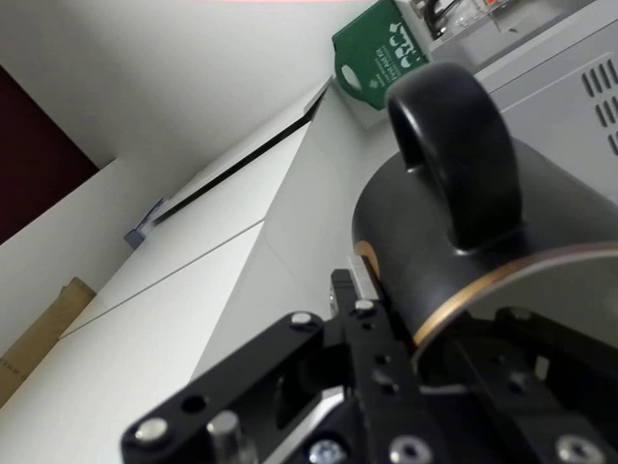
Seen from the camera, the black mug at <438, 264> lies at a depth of 0.125 metres.
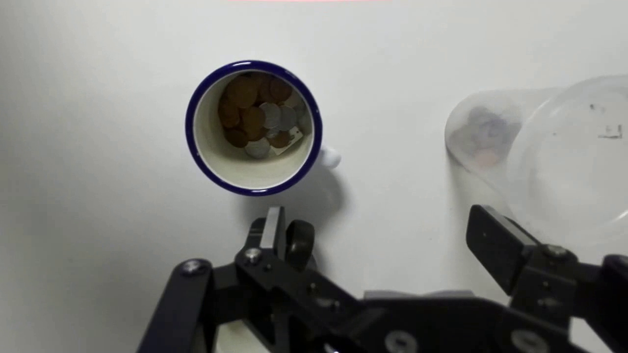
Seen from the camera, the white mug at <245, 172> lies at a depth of 0.284 metres.
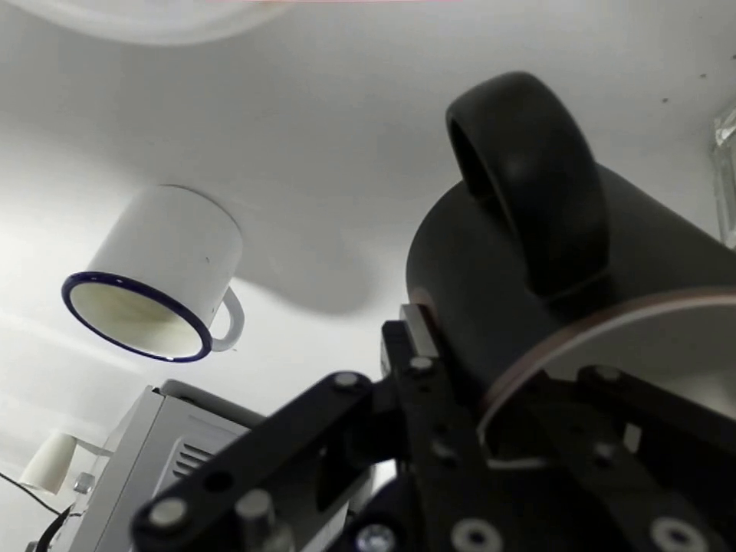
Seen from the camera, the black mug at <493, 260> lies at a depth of 0.138 metres.
